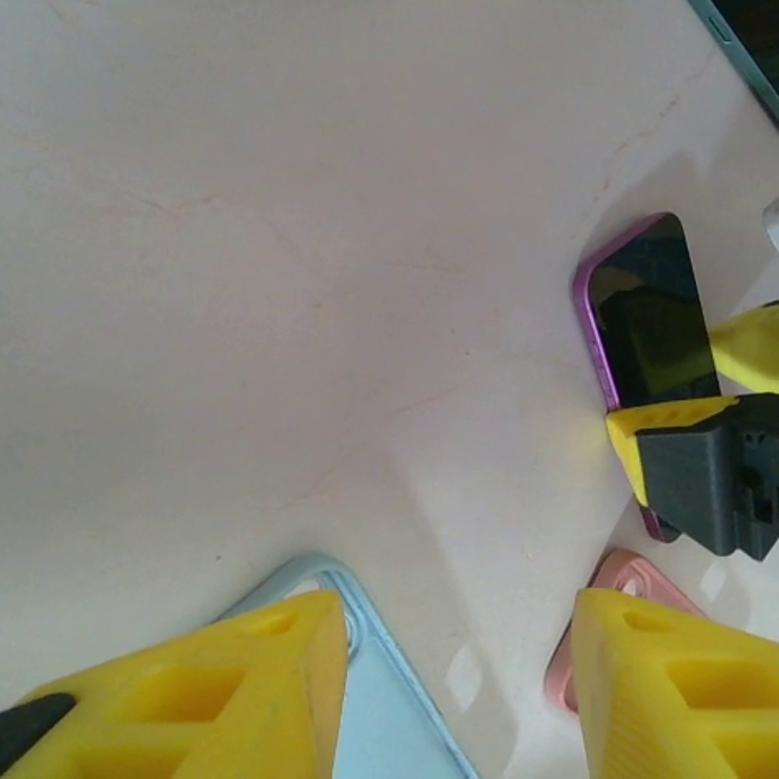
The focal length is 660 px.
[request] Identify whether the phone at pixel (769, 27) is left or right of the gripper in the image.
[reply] right
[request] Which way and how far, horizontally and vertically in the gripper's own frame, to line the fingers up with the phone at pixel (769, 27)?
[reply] right: 160 mm, then up: 91 mm
